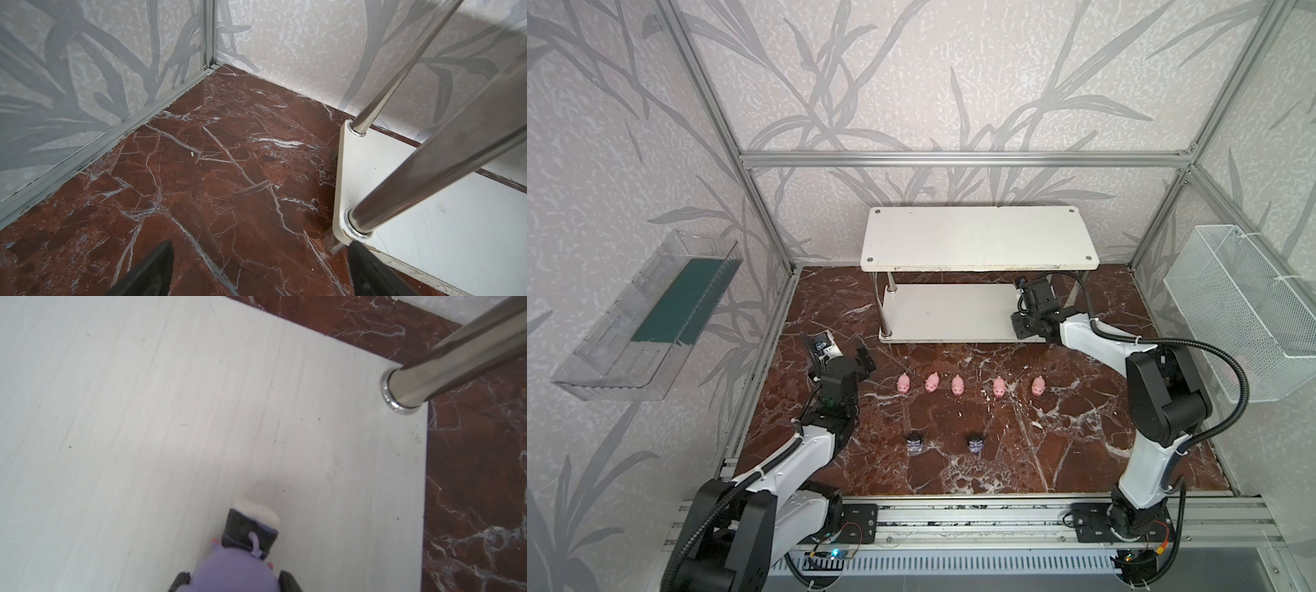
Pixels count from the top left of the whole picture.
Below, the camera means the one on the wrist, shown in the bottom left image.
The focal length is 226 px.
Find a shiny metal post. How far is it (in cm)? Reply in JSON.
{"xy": [439, 366], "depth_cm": 12.0}
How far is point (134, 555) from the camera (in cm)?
10.4
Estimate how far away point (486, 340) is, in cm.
10.2
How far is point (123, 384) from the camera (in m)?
0.12
